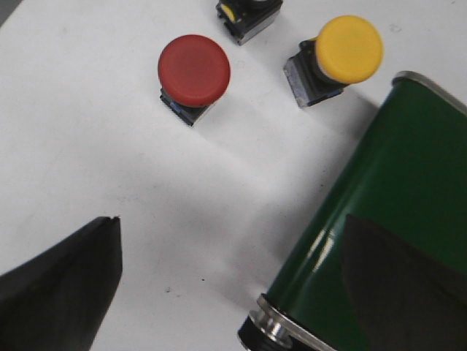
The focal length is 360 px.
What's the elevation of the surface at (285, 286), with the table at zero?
6.5 centimetres.

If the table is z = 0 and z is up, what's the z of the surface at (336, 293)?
7.1 centimetres.

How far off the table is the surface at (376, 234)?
16.9 centimetres.

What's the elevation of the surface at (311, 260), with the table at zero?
6.8 centimetres.

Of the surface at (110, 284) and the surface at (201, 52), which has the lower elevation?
The surface at (201, 52).

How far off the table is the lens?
26.1 centimetres.

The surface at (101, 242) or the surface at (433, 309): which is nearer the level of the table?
The surface at (101, 242).

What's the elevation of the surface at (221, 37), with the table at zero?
0.0 centimetres.

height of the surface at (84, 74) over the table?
0.0 centimetres.

